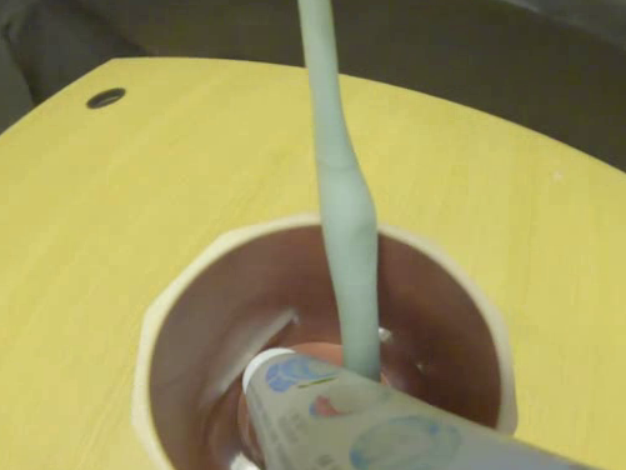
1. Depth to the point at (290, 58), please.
18.5 inches
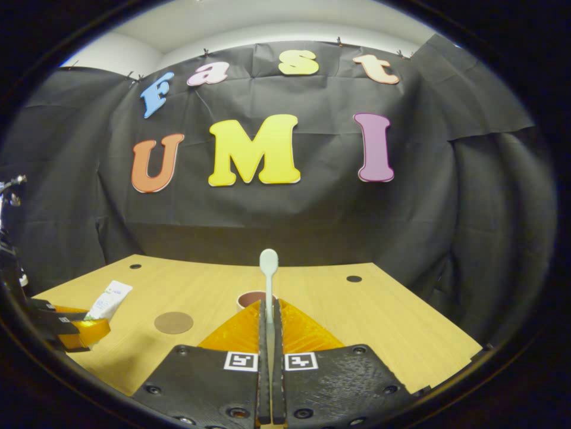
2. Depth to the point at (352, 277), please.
23.6 inches
